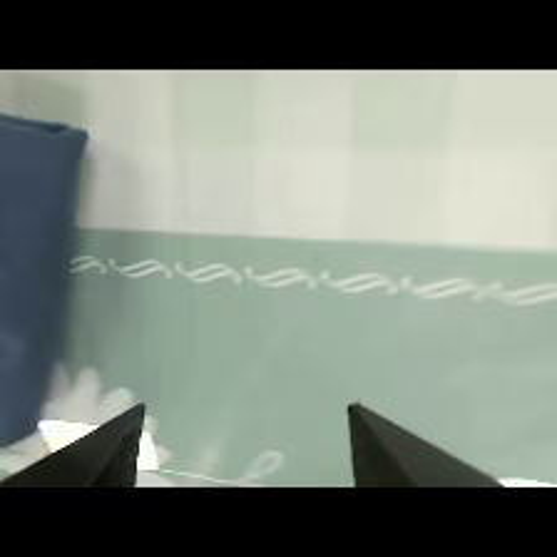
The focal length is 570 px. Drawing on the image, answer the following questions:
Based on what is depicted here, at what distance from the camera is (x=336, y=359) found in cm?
27.2

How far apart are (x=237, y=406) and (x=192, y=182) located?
117mm

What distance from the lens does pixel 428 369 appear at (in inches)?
10.20

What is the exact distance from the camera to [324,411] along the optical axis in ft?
0.93

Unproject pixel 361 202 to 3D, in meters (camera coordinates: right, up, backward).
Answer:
(0.052, 0.047, -0.248)

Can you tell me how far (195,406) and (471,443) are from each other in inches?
5.44

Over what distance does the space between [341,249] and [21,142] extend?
0.506 feet

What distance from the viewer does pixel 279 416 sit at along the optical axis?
0.29 metres

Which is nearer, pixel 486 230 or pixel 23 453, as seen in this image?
pixel 486 230

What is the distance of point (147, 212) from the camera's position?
277mm

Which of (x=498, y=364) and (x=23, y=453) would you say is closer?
(x=498, y=364)

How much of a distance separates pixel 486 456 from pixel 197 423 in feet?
0.47

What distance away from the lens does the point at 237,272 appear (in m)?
0.27

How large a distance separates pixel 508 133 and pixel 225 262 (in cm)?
13.2

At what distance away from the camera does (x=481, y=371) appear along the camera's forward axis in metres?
0.25

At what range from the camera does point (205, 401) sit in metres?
0.30

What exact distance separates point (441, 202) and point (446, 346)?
0.06m

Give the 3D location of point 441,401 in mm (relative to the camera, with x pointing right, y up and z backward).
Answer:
(91, -42, -261)

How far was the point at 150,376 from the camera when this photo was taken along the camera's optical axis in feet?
1.02

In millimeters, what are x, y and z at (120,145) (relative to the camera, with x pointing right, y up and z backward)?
(-57, 77, -268)
